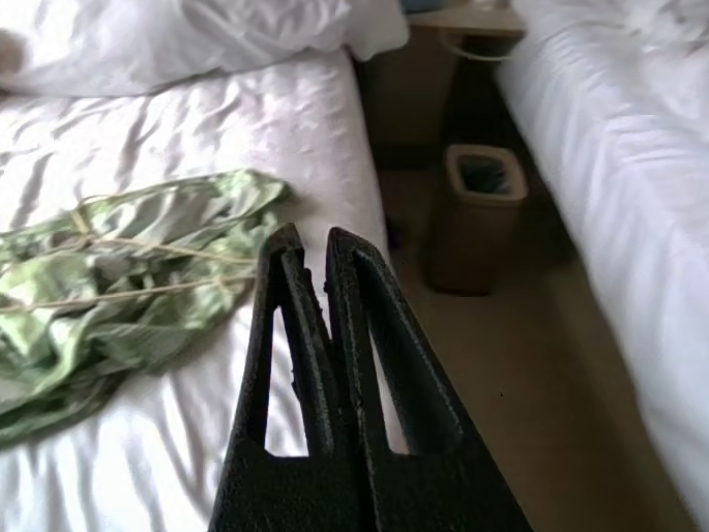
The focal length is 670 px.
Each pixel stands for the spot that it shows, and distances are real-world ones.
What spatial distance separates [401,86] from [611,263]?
900 mm

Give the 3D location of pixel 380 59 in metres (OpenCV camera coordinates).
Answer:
(0.062, -0.562, 1.839)

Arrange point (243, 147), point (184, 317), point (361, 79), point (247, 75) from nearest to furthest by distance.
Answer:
1. point (184, 317)
2. point (243, 147)
3. point (247, 75)
4. point (361, 79)

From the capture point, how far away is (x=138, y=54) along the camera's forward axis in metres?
1.063

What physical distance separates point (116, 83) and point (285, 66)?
316 mm

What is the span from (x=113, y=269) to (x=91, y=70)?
0.495 meters

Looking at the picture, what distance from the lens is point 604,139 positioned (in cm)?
129.6

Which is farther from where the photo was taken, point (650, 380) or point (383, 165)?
point (383, 165)

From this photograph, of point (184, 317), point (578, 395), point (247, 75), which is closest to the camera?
point (184, 317)

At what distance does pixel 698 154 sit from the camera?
3.859ft

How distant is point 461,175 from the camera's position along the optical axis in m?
1.684

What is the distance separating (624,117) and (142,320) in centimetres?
99.7

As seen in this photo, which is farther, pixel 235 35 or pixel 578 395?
pixel 578 395

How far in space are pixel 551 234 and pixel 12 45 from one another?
1.512 m

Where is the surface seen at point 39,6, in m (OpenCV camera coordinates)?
(-0.503, -0.415, 1.010)

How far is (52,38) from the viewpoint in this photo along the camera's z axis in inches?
40.24

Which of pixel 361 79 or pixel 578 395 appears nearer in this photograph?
pixel 578 395

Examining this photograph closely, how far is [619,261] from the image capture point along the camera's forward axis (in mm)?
1201

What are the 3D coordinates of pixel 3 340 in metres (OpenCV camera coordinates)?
(-0.354, 0.074, 0.630)

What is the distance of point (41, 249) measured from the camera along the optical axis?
74.6cm

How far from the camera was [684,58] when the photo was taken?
128.5 cm

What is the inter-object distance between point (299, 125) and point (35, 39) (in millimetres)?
448

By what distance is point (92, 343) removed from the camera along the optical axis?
24.55 inches
